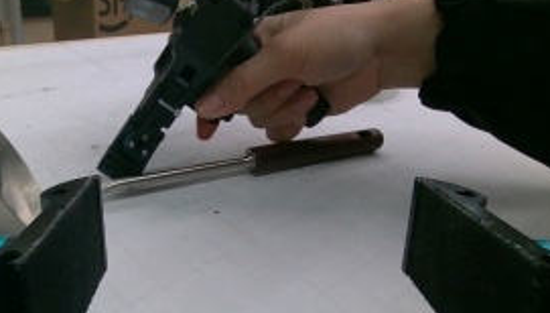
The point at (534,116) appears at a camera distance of 28.7 cm.
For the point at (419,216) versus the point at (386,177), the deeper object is the point at (386,177).
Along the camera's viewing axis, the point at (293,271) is 22.5 cm out.
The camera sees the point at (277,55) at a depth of 26.3 cm.
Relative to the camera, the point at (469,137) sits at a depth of 44.5 cm.
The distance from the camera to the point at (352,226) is 27.2 cm.
